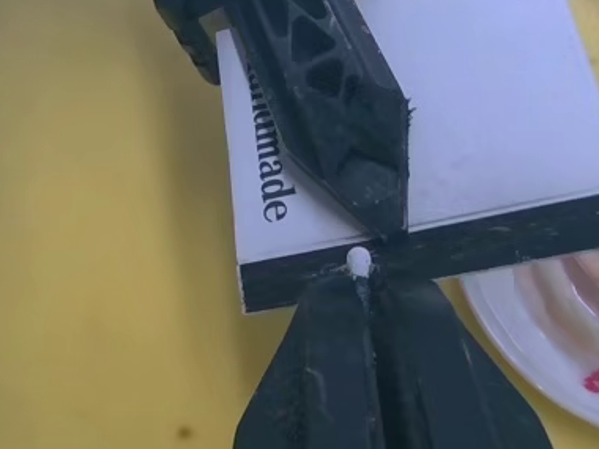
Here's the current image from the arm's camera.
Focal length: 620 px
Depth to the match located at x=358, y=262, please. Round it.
10 cm
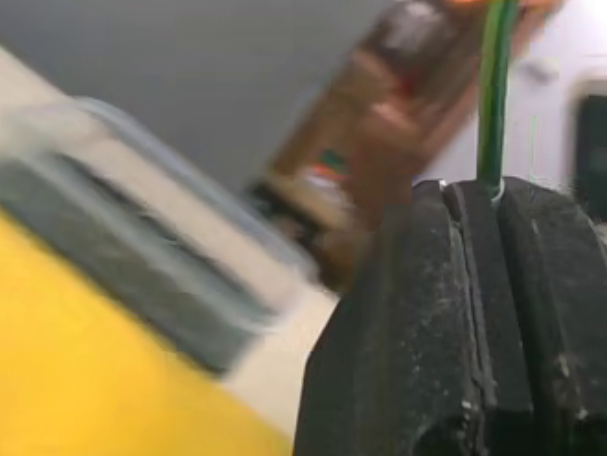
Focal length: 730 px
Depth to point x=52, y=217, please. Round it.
44 cm
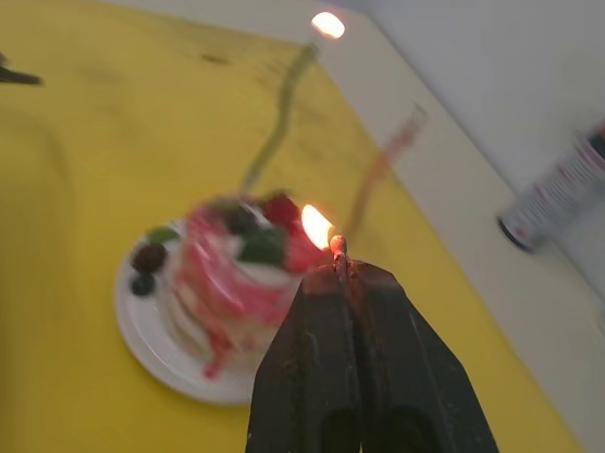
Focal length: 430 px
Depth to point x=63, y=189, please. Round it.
27 cm
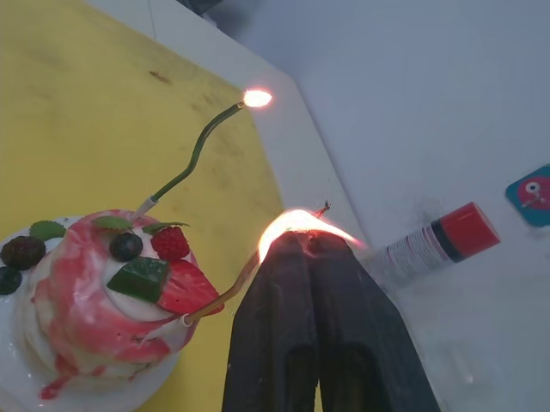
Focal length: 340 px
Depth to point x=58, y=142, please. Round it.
26 cm
